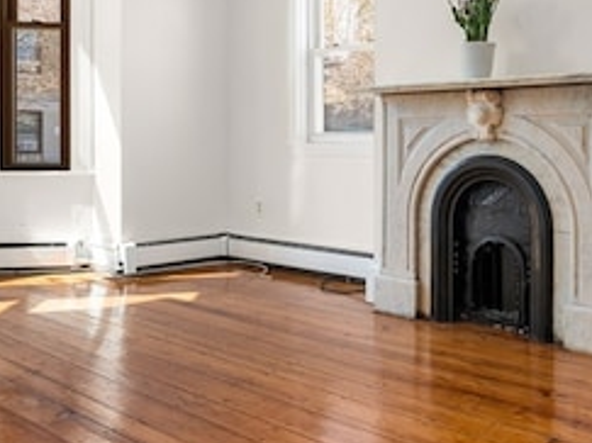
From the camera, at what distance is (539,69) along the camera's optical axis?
133 inches

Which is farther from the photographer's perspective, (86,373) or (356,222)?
(356,222)

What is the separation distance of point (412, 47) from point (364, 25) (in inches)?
40.5

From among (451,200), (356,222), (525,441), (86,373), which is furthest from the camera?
(356,222)

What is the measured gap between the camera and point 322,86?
17.0 ft

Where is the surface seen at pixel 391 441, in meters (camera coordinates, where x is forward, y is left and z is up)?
(2.37, -0.31, -0.68)

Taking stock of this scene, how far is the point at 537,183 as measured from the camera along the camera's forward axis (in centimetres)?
334

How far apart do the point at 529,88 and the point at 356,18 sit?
190 cm

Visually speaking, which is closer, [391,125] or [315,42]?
[391,125]

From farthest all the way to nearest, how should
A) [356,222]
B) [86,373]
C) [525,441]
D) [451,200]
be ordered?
1. [356,222]
2. [451,200]
3. [86,373]
4. [525,441]

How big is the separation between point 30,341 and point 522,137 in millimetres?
2479

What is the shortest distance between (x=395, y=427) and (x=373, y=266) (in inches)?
76.2

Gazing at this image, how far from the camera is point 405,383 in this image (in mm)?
2910

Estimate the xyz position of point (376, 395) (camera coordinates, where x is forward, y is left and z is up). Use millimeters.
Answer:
(2792, -311, -632)

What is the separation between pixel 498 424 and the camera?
97.3 inches

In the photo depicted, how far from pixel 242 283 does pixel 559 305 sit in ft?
7.26

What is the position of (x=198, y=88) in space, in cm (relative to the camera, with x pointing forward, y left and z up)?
(563, 71, 102)

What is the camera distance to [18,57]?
528 centimetres

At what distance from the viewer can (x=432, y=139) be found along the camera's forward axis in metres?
3.74

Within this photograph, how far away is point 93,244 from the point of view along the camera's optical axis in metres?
5.46

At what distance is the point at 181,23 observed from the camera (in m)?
5.47

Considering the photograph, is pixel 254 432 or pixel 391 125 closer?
pixel 254 432

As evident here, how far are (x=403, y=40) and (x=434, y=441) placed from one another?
7.61 feet
